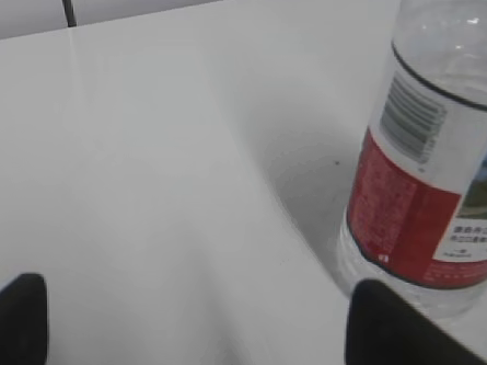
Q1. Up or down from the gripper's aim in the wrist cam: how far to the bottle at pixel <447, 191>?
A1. up by 0.6 cm

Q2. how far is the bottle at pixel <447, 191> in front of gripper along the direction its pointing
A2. roughly 5.6 cm

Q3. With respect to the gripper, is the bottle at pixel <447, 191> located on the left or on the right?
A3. right

